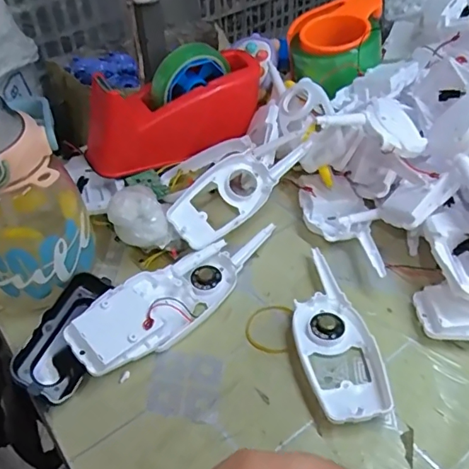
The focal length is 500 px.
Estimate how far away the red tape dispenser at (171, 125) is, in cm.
55.1
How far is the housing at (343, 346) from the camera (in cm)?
41.3
